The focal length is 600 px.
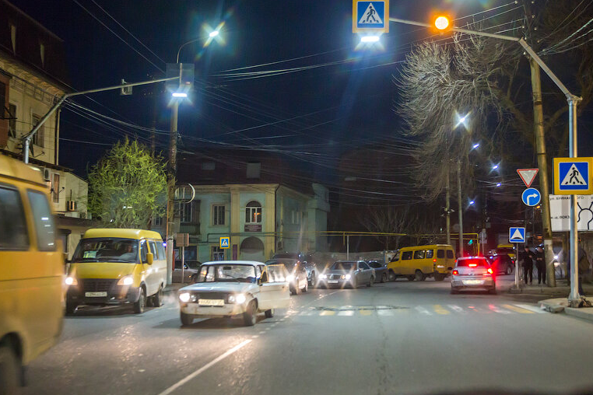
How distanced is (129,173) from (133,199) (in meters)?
1.59

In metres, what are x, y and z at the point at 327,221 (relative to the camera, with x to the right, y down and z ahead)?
(3.86, 2.98, 74.72)

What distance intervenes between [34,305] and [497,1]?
21.7m

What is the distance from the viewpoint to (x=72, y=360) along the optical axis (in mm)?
9161

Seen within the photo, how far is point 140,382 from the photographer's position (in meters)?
7.52

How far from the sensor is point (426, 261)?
4042 cm

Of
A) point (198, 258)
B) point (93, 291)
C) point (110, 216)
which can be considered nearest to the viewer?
point (93, 291)

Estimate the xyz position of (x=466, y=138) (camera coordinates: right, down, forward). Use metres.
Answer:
(7.55, -2.61, 26.47)

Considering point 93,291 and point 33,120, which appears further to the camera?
point 33,120

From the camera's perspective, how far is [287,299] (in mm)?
15960

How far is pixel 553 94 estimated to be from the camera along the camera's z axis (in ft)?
89.9

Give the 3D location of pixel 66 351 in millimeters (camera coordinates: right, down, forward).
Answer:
(-3867, 2599, 9997)

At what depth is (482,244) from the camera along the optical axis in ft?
122

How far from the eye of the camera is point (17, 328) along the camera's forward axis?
5867 mm

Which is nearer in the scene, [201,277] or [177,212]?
[201,277]

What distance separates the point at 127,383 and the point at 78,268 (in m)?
9.89

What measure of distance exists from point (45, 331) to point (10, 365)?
3.21ft

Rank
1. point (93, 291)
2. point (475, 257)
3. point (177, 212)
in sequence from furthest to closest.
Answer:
point (177, 212) > point (475, 257) > point (93, 291)

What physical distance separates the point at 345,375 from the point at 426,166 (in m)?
21.7

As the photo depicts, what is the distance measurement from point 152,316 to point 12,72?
19406 millimetres

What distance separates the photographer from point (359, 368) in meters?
8.15

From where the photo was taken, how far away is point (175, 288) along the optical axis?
29077 mm

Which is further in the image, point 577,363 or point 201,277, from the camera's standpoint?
point 201,277
